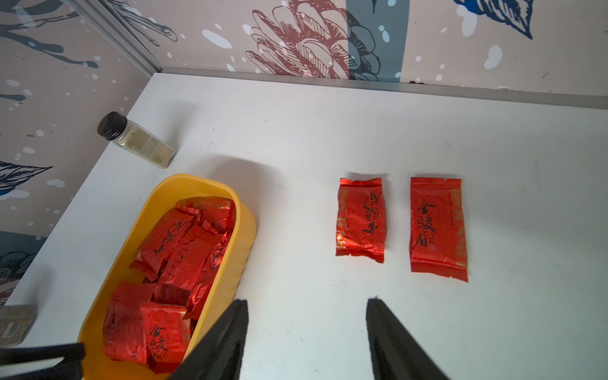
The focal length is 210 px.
how far do I still have to push forward to be even with the spice jar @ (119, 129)
Roughly 0.267 m
Give the horizontal offset in the image from the fingertips to the spice jar.
Left: 0.290 m
How deep is the shallow yellow-orange plastic storage box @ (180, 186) relative to the fingertips, in the gripper's pointing direction?
Roughly 0.215 m
Test item: indicate whether the shallow yellow-orange plastic storage box is located left or right of the gripper.
Left
Do the fingers need to come up or go down in the wrist cam's view to aim at the spice jar?
Up
